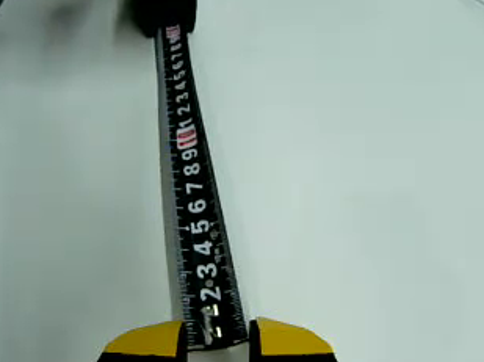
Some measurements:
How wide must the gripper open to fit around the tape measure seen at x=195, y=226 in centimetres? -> 2.6 cm wide.
